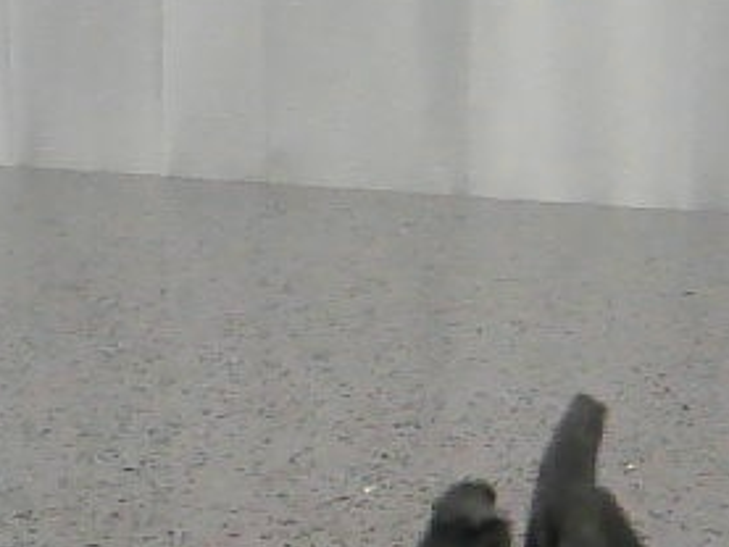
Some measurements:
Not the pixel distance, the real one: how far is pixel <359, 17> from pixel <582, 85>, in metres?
That's roughly 0.138m.

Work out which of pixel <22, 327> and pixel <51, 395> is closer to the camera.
Pixel <51, 395>, by the look of it.

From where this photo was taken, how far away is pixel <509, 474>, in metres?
0.408m.

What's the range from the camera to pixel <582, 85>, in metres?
It's about 0.764m away.

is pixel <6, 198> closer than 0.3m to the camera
no

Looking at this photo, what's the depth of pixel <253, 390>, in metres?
Estimated at 0.477m.

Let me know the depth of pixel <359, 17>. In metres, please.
Close to 0.767m.

